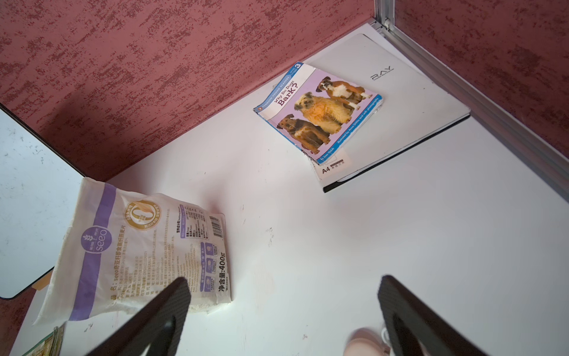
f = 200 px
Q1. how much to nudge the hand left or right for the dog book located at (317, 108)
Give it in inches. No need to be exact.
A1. right 3

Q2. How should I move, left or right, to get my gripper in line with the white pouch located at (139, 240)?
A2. left

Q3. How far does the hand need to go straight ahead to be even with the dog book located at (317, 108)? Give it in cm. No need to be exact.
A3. 34

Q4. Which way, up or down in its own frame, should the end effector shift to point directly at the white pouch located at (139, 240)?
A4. down

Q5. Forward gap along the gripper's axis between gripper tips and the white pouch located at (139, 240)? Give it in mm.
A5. 132

